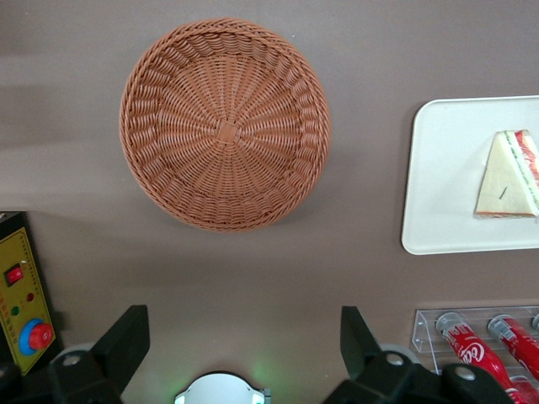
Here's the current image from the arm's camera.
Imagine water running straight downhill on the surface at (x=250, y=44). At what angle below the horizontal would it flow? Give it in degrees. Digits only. 66
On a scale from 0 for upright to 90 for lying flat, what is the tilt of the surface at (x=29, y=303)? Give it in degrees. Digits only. 1
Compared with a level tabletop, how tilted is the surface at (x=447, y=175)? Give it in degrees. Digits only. 0
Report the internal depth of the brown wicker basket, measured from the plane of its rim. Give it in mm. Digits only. 49
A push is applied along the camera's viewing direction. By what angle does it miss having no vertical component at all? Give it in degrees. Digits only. 71
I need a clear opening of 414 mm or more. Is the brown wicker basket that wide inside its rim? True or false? false
